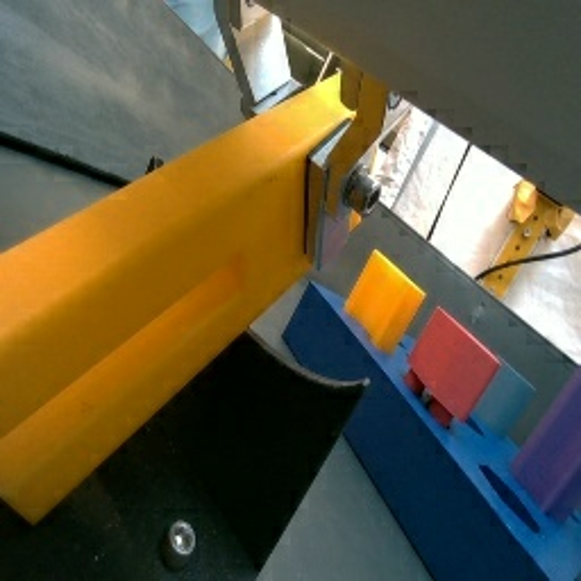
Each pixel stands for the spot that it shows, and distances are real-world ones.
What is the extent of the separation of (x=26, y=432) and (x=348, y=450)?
8.59 inches

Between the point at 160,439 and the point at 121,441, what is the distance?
0.157 ft

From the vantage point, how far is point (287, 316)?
0.393 metres

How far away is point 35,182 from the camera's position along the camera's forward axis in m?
0.254

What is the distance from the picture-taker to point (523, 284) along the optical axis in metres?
0.574

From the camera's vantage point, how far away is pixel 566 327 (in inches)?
21.35

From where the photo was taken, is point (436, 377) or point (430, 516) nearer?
point (430, 516)

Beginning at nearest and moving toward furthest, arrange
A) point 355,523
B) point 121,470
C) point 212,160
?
point 212,160, point 121,470, point 355,523

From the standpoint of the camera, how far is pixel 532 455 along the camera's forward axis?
267 millimetres

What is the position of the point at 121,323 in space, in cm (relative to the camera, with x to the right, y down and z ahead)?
(-3.8, 0.6, 8.3)

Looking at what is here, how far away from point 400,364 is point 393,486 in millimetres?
93

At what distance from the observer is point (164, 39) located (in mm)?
440

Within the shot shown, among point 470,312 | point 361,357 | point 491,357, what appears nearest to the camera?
point 491,357

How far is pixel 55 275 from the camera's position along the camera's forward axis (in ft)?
0.241

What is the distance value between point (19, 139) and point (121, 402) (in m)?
0.256

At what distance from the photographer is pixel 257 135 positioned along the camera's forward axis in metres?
0.108

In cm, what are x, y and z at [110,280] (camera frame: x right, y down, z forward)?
(-3.8, -0.2, 7.6)

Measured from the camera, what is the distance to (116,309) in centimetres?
8.0

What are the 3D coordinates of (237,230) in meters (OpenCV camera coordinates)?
(-0.013, -0.013, 0.099)

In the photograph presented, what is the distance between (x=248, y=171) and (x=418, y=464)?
197mm

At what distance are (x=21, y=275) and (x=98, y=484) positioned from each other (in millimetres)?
68

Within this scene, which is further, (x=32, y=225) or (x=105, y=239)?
(x=32, y=225)

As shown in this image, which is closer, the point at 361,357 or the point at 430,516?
the point at 430,516
